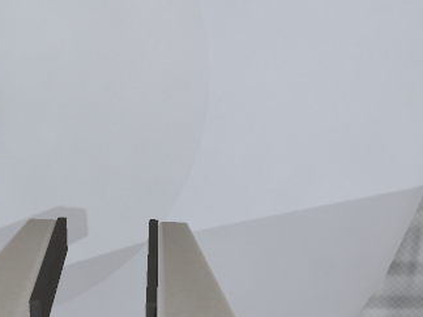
Question: Does the plate located at (108,80) lie beyond 7.4 inches of the camera? Reply YES or NO.
Answer: NO

Question: Is the spot at (68,291) more than 5 inches from where the picture was taken? Reply YES or NO.
Answer: YES

Question: Estimate, in the real 3D scene, the distance from the spot at (96,137) to the plate located at (108,80).
Answer: About 0.6 inches

